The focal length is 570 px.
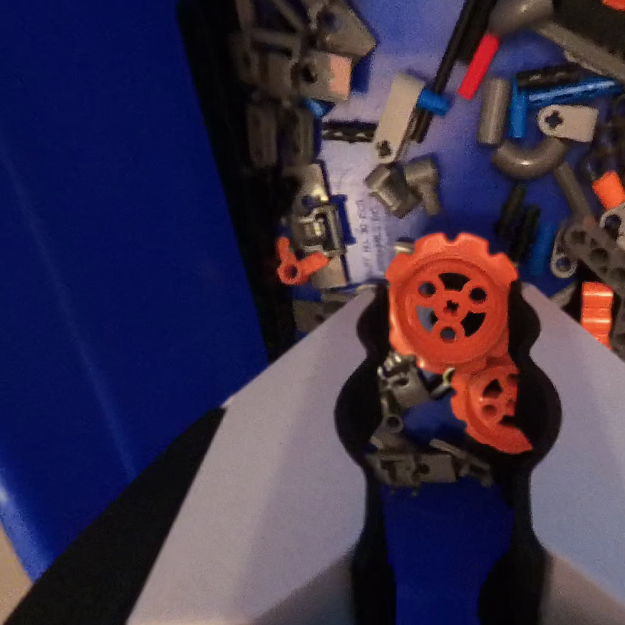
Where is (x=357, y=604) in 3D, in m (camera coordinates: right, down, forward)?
(0.006, 0.037, 0.071)

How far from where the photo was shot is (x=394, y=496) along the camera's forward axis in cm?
20.2

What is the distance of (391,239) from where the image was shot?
0.581 ft

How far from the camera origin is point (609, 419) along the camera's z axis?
0.265 ft

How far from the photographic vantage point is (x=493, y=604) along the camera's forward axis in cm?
15.3

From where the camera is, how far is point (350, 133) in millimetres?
164

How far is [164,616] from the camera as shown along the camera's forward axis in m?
0.067

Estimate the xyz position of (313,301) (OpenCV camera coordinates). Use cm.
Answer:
(0.3, -0.3, 18.9)

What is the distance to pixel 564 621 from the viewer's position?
61mm

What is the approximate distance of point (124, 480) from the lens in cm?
13.9

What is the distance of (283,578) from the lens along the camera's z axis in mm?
68
